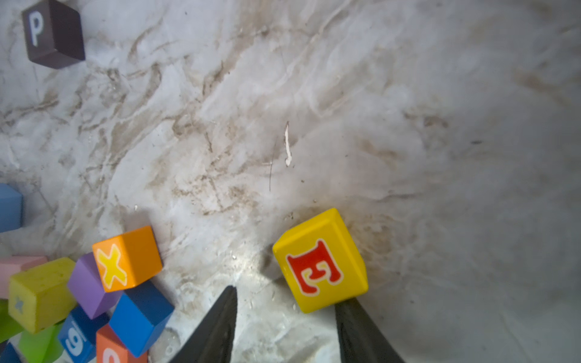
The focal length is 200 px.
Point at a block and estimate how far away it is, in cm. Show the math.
Position in the image: (128, 259)
Edges: (120, 235), (135, 286)
Size in pixels = √((135 − 120)² + (286 − 235)²) = 53 px
True size ≈ 2.8 cm
Distance = focal length × true size / size in pixels = 200 × 2.8 / 53 = 10.6 cm
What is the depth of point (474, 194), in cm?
7.7
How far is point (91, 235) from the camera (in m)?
0.150
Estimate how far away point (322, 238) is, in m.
0.074
